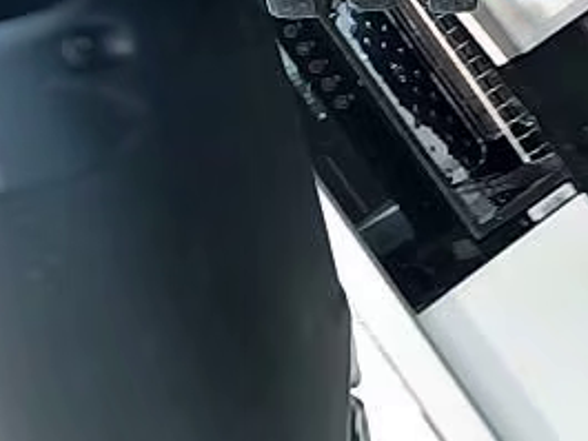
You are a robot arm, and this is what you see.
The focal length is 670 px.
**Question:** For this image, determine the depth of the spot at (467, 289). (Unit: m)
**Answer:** 0.705

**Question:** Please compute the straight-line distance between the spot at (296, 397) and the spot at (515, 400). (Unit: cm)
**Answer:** 68.8

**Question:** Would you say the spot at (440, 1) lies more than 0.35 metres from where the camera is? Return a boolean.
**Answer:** false

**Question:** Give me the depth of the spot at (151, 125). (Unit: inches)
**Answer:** 2.1

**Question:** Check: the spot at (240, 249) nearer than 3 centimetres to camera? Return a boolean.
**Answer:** false

